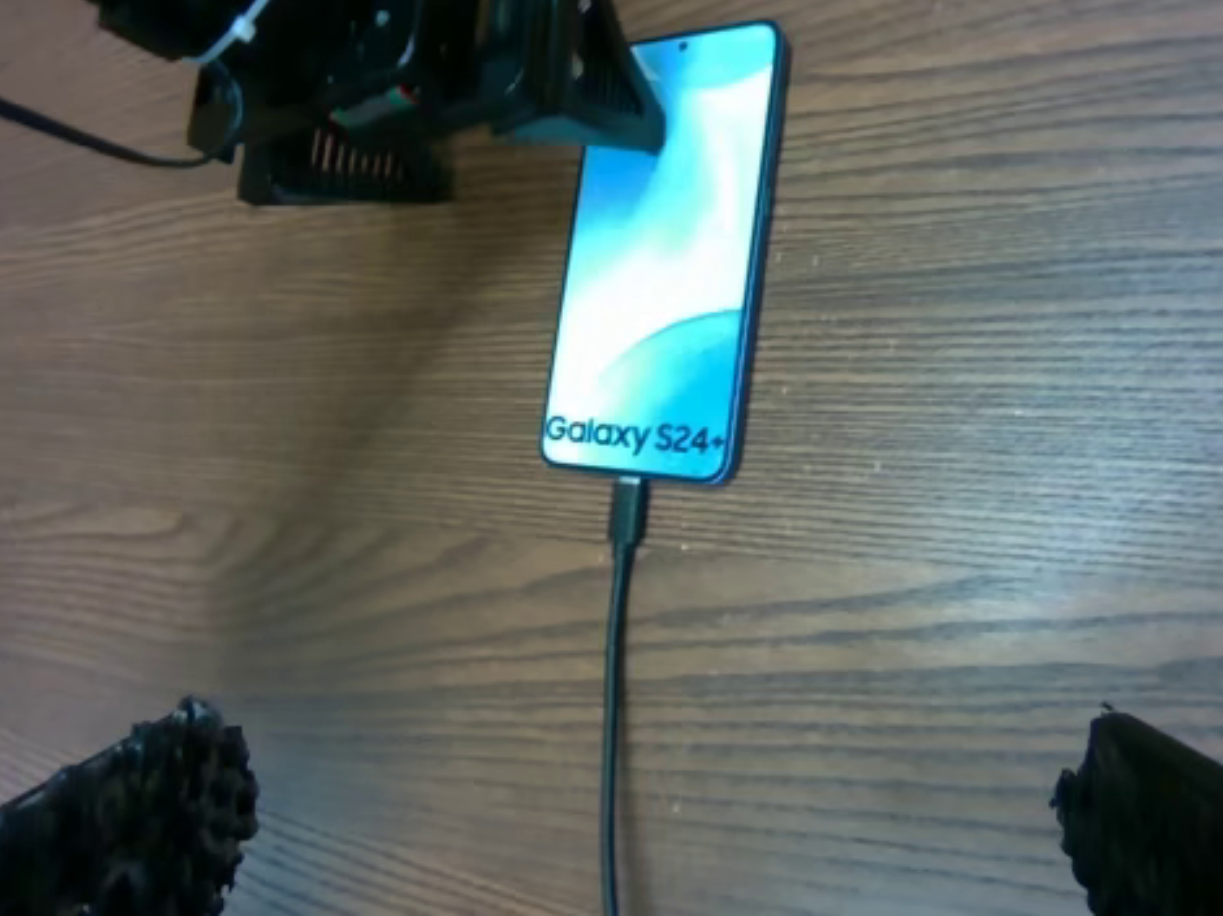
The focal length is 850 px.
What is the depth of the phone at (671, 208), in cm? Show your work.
Actual span ≈ 15.5 cm
Opposite edges: (637, 474), (694, 35)
Span in pixels = √((694 − 637)² + (474 − 35)²) = 443 px
Depth = focal length × actual span / span in pixels = 850 × 15.5 / 443 = 29.7 cm
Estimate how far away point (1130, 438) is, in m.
0.227
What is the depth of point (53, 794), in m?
0.069
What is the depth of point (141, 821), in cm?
7.5
